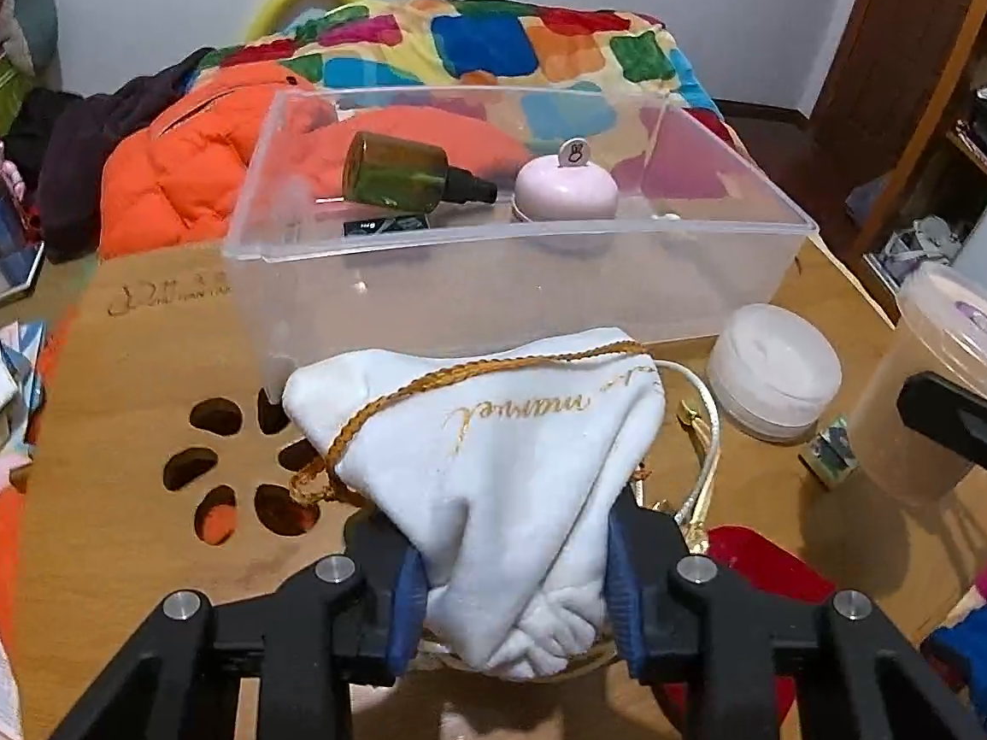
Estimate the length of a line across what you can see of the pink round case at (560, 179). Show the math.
True size: about 5.6 cm
Opposite edges: (516, 181), (612, 178)
Apparent size = sqrt((612 - 516)^2 + (181 - 178)^2) = 96 px
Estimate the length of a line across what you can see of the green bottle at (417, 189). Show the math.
True size: about 4.2 cm
Opposite edges: (409, 216), (431, 145)
Apparent size = sqrt((431 - 409)^2 + (216 - 145)^2) = 74 px
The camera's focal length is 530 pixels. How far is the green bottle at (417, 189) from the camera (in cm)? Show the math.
Depth = focal length * true size / apparent size = 530 * 4.2 / 74 = 30.1 cm
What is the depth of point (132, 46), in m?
1.12
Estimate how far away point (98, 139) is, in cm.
58.2
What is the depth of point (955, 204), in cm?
124.1
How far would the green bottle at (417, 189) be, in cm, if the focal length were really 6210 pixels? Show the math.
Depth = focal length * true size / apparent size = 6210 * 4.2 / 74 = 352.5 cm
